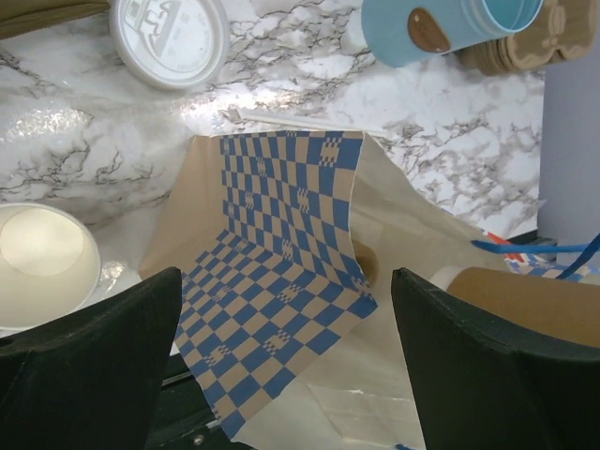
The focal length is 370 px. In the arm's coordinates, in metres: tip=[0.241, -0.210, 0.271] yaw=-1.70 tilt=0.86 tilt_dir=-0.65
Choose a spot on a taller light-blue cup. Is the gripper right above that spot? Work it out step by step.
Taller light-blue cup: at (405, 32)
Where the gripper would land: (173, 215)
Offset right in the image: about 0.240 m
Offset up in the image: about 0.191 m
Image right, in the arm's axes = (cos(yaw), sin(yaw)) = (cos(-1.70), sin(-1.70)) = (-0.129, -0.992)
Image up, in the arm's axes = (-sin(yaw), cos(yaw)) = (0.992, -0.129)
Move = offset right * image right + offset up * image up = 0.240 * (-0.129, -0.992) + 0.191 * (0.992, -0.129) = (0.159, -0.263) m
New position = tip + move = (0.241, -0.210) + (0.159, -0.263) = (0.400, -0.473) m
Length of the move = sqrt(0.159^2 + (-0.263)^2) = 0.307 m
Lined up (within 0.02 m)? 0.307 >= 0.02, so no
